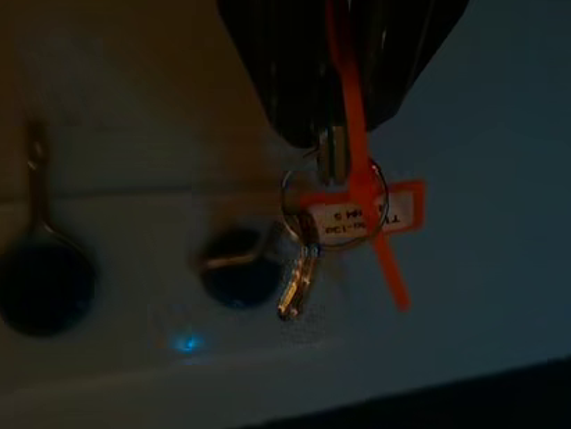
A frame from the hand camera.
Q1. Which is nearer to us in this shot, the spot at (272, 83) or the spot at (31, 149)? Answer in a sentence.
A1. The spot at (272, 83) and the spot at (31, 149) differ in depth, and the closer of them is the spot at (272, 83).

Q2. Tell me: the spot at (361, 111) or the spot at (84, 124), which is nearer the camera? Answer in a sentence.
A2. Between the spot at (361, 111) and the spot at (84, 124), the one closer to the camera is the spot at (361, 111).

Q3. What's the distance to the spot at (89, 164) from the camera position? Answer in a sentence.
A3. As far as I can tell, the spot at (89, 164) is 13.2 centimetres from the camera.

